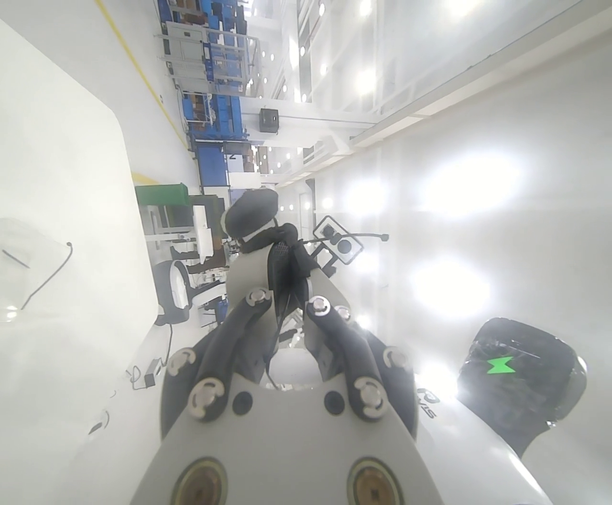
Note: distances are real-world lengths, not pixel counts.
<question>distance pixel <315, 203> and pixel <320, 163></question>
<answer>The distance is about 1.35 meters.</answer>
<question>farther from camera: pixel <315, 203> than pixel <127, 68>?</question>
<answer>Yes.</answer>
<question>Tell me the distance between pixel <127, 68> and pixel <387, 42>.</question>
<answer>That's roughly 4.26 meters.</answer>
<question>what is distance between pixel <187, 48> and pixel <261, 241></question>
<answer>About 5.94 meters, straight-line.</answer>
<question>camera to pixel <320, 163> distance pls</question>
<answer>6.56 meters.</answer>
